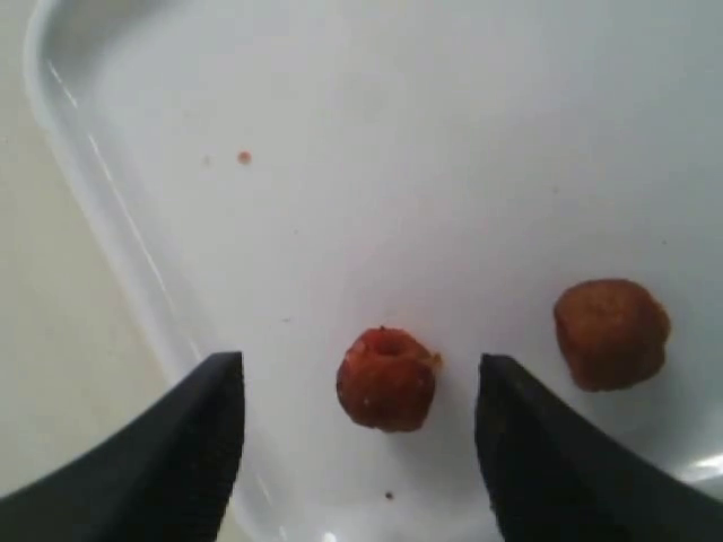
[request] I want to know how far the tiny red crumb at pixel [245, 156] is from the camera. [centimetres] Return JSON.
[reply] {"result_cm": 16.2}
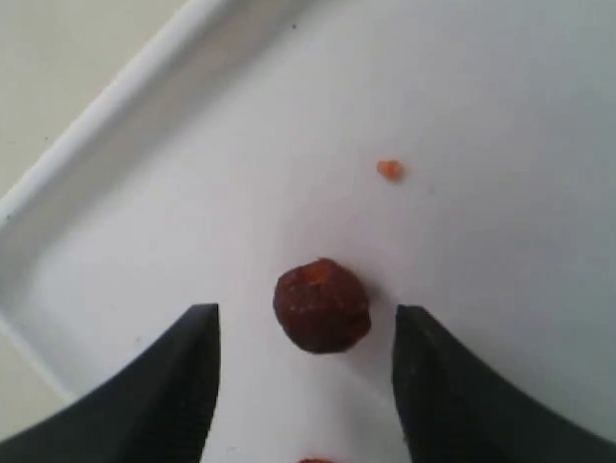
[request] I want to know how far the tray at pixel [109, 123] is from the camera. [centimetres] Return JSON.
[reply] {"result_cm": 14.3}
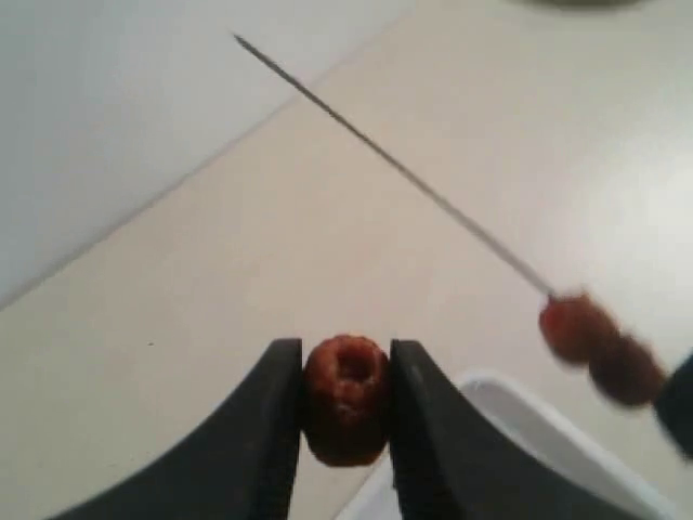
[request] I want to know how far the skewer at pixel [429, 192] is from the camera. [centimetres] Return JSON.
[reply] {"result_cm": 42.1}
